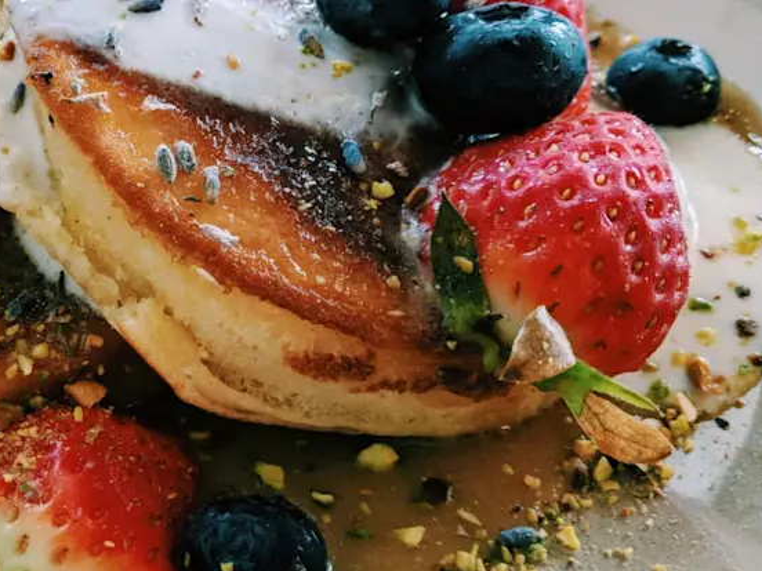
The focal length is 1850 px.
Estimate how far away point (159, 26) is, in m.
0.235
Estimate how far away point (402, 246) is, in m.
0.225
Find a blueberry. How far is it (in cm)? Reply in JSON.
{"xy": [501, 68], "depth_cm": 22.1}
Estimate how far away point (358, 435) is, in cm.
24.1
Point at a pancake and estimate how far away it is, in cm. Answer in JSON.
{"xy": [221, 159], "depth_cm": 22.7}
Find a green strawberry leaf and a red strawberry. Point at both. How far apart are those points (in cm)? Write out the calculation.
Green strawberry leaf: pixel (461, 283), depth ~ 21.6 cm
Red strawberry: pixel (65, 537), depth ~ 21.2 cm
Gap across the image ~ 5.5 cm
Depth gap = 21.6 - 21.2 = 0.4 cm
Distance = sqrt(gap across the image**2 + depth gap**2) = sqrt(5.5**2 + 0.4**2) = 5.5 cm
